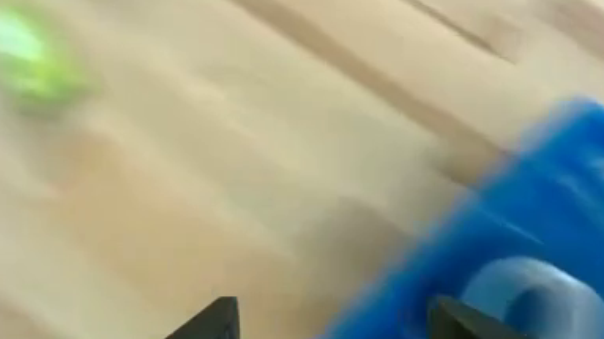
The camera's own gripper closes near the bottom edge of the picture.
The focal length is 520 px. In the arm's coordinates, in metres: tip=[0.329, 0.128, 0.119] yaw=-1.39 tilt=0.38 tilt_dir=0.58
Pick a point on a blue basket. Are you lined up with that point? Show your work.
Blue basket: pixel (589, 208)
Going straight down, the gripper lands at: (363, 276)
Error right in the picture ≈ 0.101 m
Error up in the picture ≈ 0.031 m
Picture right, in the arm's axes = (cos(yaw), sin(yaw)) = (cos(-1.39), sin(-1.39)) = (0.180, -0.984)
Picture up, in the arm's axes = (-sin(yaw), cos(yaw)) = (0.984, 0.180)
Move = error right · picture right + error up · picture up = 0.101 · (0.180, -0.984) + 0.031 · (0.984, 0.180) = (0.049, -0.094) m
New position = tip + move = (0.329, 0.128) + (0.049, -0.094) = (0.378, 0.034) m
Distance to move = √(0.049² + (-0.094)²) = 0.106 m
Lined up (within 0.02 m)? 0.106 ≥ 0.02, so no
